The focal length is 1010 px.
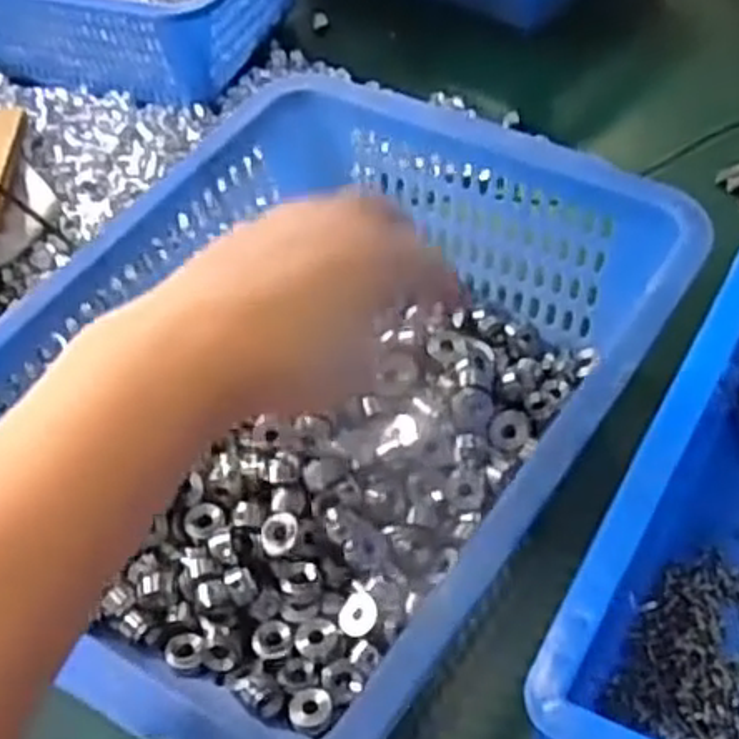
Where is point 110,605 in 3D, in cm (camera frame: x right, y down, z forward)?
(-12.4, 11.4, 47.9)

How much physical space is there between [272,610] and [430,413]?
0.425 ft

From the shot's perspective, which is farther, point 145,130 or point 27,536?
point 145,130

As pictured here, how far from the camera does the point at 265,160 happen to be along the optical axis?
1.994 ft

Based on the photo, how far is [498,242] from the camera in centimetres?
57.7

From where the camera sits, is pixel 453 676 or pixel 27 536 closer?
pixel 27 536

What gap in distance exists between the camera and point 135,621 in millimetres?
480

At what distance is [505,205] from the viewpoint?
0.56 m

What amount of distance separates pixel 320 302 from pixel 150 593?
8.24 inches

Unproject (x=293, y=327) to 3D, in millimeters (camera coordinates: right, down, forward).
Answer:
(-24, -13, 335)

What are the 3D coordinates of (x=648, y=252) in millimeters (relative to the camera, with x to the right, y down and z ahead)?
(143, -58, 519)

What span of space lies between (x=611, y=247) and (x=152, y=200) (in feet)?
0.79

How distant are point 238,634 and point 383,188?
10.60 inches

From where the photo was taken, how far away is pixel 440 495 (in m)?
0.49

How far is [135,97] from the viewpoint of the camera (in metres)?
0.77

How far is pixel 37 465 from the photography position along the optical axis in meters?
0.28

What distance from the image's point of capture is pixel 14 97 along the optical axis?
2.559ft

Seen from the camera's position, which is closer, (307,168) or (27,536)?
(27,536)

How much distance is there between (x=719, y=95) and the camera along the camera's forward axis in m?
0.78

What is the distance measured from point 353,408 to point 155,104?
351 mm

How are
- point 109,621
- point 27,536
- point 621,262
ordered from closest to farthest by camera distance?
point 27,536, point 109,621, point 621,262

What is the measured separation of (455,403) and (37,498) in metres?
0.27

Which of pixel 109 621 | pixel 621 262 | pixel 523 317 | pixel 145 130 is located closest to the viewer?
pixel 109 621
